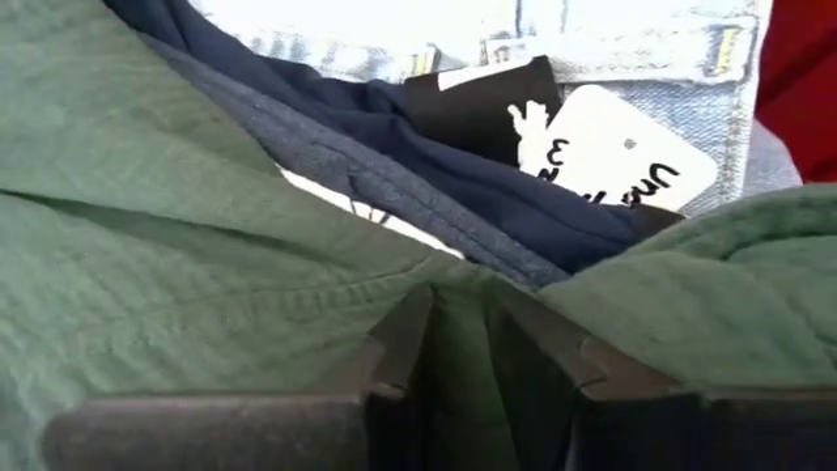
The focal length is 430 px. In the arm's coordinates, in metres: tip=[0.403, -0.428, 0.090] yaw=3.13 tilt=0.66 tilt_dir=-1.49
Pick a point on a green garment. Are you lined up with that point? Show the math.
Green garment: at (458, 267)
Where the gripper would land if it went straight down: (458, 309)
Gap right in the image ≈ 0.000 m
Gap up in the image ≈ 0.010 m
Image right, in the arm's axes = (cos(yaw), sin(yaw)) = (cos(3.13), sin(3.13)) = (-1.000, 0.012)
Image up, in the arm's axes = (-sin(yaw), cos(yaw)) = (-0.012, -1.000)
Move = gap right × image right + gap up × image up = 0.000 × (-1.000, 0.012) + 0.010 × (-0.012, -1.000) = (0.000, -0.010) m
New position = tip + move = (0.403, -0.428) + (0.000, -0.010) = (0.403, -0.438) m
Length of the move = √(0.000² + (-0.010)²) = 0.010 m
Lined up (within 0.02 m)? 0.010 < 0.02, so yes
